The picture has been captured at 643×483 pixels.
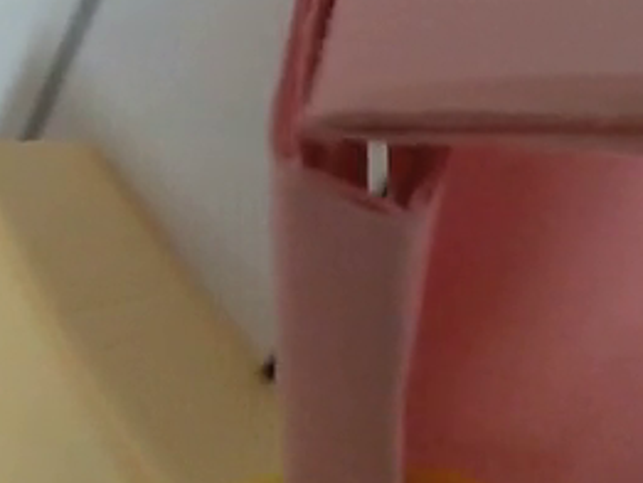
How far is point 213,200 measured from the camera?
9.01 inches

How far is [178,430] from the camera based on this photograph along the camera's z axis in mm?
196

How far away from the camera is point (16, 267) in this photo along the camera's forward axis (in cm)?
20.9

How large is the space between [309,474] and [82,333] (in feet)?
0.512

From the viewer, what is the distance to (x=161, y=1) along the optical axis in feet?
0.761

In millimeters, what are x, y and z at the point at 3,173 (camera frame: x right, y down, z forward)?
(-72, -16, 221)

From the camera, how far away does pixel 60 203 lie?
225 mm

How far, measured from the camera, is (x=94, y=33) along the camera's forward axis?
0.248 meters

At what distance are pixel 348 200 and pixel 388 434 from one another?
0.047 feet

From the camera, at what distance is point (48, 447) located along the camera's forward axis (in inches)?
8.14

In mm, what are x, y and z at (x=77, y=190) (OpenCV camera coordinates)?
(-58, -12, 232)

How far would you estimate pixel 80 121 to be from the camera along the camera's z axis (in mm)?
255

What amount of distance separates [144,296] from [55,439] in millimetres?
35

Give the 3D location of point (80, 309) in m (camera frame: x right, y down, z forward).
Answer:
(-0.050, 0.014, 0.205)

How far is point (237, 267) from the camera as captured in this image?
0.226 metres

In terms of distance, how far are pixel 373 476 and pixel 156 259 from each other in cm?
18.4
